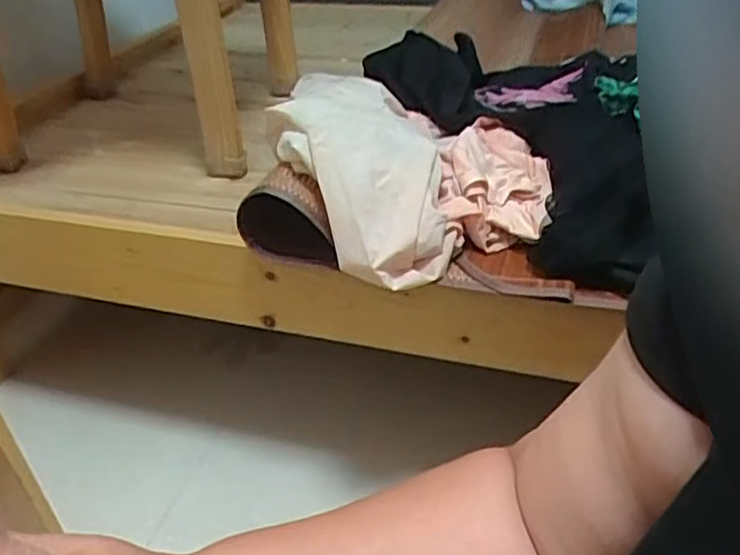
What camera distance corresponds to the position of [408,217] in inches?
28.97

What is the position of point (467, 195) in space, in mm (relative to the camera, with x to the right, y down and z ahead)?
(116, -97, 780)

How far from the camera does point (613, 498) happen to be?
28.8 centimetres

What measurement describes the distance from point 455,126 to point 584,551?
0.781 meters

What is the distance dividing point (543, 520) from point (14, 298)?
103.3cm

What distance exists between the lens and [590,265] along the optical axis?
661 mm

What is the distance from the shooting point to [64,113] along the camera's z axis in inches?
48.45

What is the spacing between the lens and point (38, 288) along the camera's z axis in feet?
3.286

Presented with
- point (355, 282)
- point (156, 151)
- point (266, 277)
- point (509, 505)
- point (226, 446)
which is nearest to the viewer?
point (509, 505)

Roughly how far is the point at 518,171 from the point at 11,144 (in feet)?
2.601

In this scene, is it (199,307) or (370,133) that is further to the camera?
(199,307)

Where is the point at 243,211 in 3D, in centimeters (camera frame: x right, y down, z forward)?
(-14.4, -7.5, 74.6)

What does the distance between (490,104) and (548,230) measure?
14.09 inches

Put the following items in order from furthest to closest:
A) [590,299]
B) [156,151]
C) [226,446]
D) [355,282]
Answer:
[156,151] → [226,446] → [355,282] → [590,299]

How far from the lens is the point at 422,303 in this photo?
75.3cm

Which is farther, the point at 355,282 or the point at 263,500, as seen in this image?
the point at 263,500

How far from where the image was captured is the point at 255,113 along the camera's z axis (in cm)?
132.9

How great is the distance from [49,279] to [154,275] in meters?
0.189

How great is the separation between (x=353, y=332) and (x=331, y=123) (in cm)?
26.0

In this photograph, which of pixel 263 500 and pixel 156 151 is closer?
pixel 263 500

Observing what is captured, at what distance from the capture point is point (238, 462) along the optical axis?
108.0 cm

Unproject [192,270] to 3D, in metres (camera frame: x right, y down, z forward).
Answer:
(-0.242, -0.010, 0.897)

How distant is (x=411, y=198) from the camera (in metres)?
0.748
